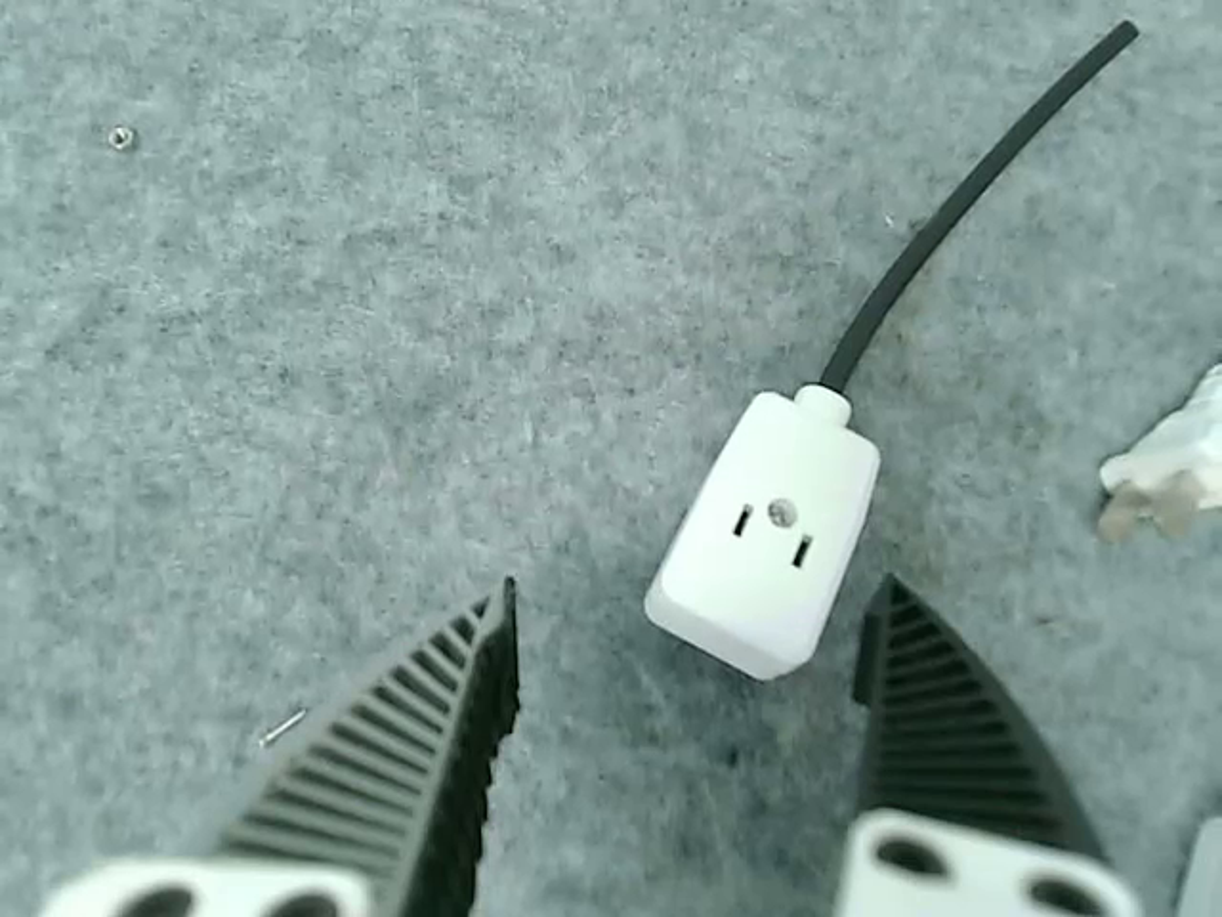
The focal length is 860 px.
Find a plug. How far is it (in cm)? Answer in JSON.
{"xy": [749, 577], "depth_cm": 15.1}
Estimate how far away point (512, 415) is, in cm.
18.1
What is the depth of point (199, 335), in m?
0.181
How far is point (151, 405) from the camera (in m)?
0.176
